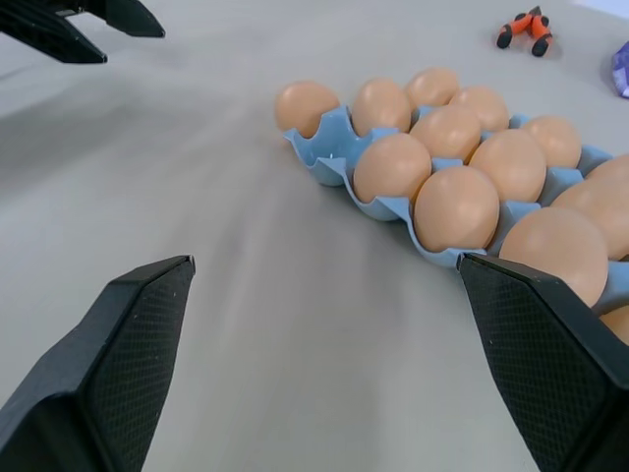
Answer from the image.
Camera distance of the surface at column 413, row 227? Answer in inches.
7.9in
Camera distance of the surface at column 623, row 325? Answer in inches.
5.9in
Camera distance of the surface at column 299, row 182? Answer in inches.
10.4in
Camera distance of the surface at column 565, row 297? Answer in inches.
2.7in
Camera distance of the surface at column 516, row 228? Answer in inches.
6.7in
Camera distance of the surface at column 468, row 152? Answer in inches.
9.0in
